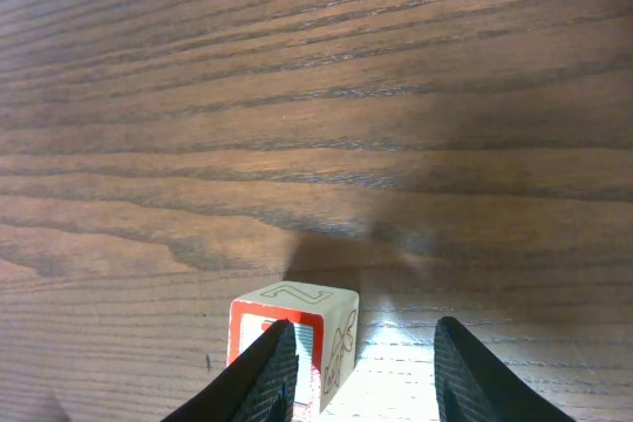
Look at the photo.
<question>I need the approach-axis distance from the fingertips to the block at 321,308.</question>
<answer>Something like 0.012 meters.</answer>
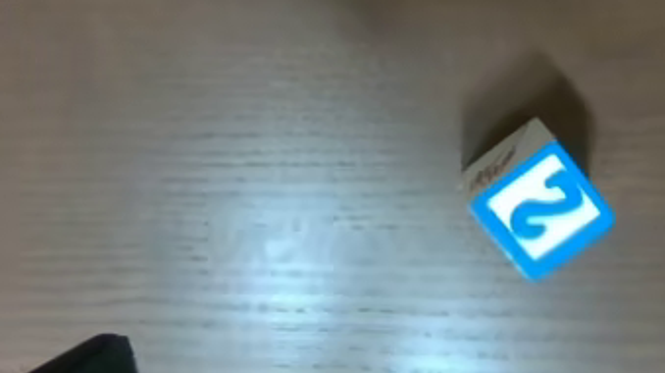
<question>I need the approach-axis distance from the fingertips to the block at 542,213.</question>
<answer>Something like 0.075 meters.</answer>
